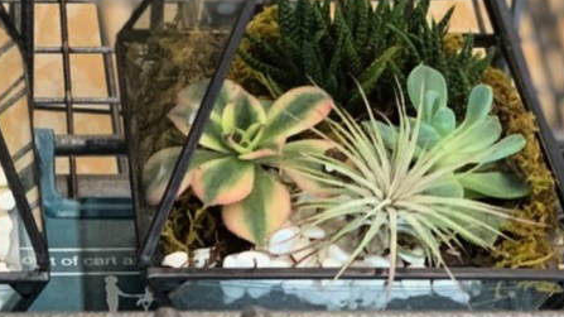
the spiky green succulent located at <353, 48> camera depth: 82.7 cm
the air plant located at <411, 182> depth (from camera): 78.3 cm
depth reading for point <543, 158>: 81.0 cm
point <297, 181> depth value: 78.8 cm
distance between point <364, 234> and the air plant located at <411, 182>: 2.6 cm
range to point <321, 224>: 78.2 cm
